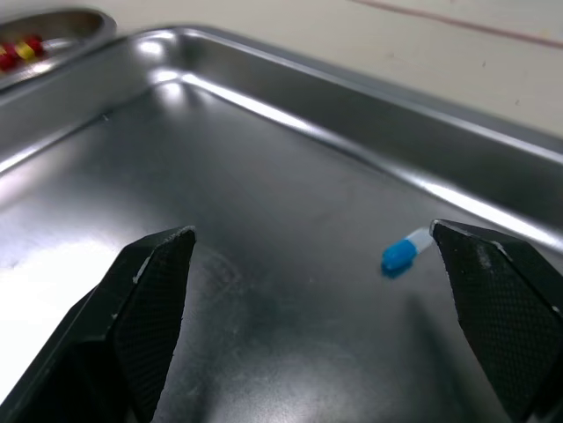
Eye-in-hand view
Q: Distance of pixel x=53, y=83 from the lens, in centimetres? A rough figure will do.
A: 19
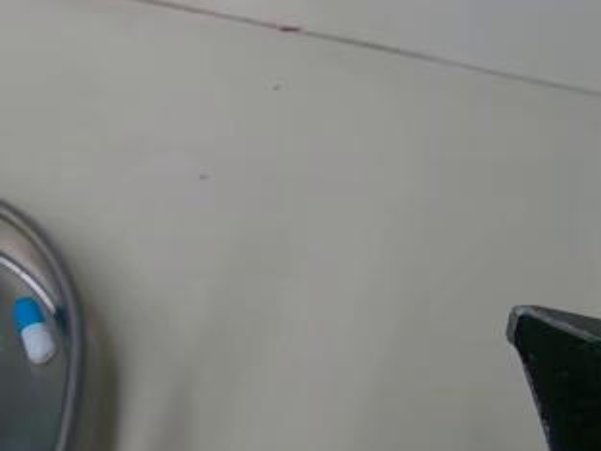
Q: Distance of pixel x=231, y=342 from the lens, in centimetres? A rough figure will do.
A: 20
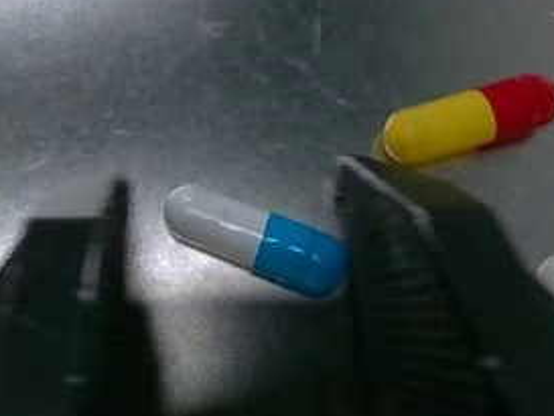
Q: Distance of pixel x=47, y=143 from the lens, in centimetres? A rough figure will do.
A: 10
